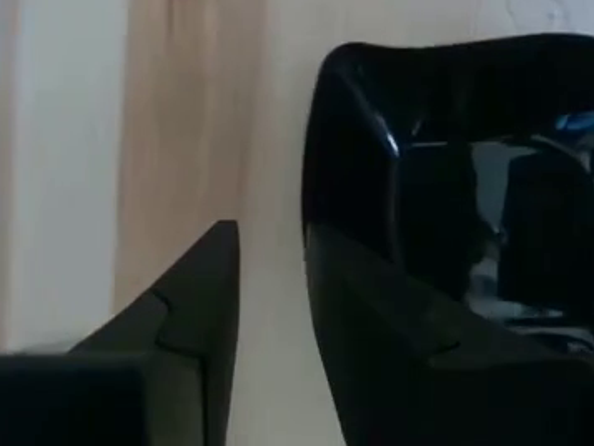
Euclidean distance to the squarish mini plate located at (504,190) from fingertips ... 2 in.
